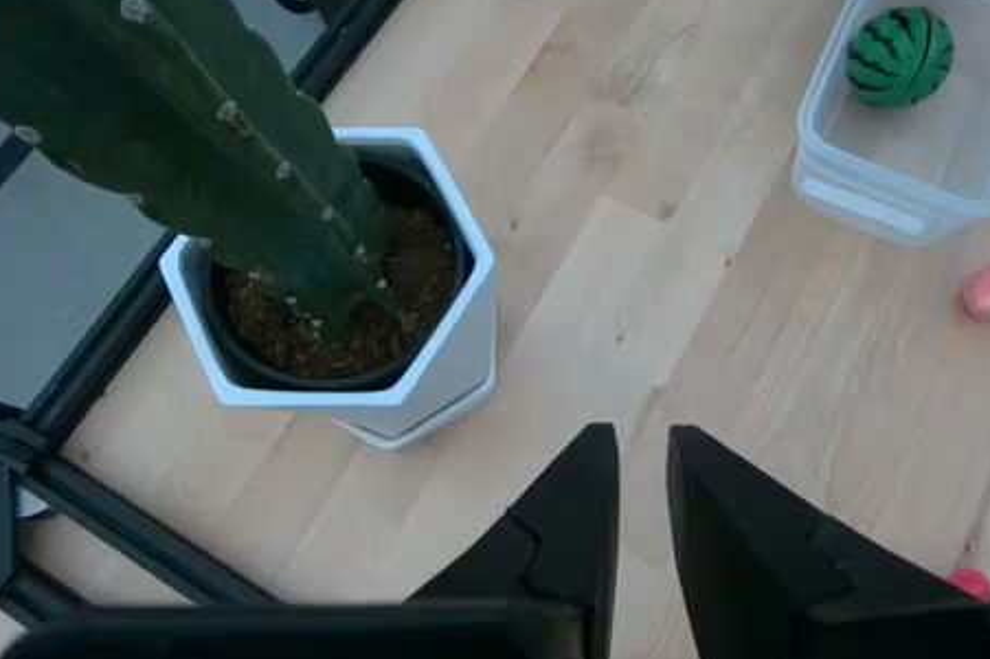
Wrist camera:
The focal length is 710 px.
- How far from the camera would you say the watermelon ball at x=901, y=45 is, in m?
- Roughly 0.437 metres.
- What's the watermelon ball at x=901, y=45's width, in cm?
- About 6.1 centimetres, judging by the image.
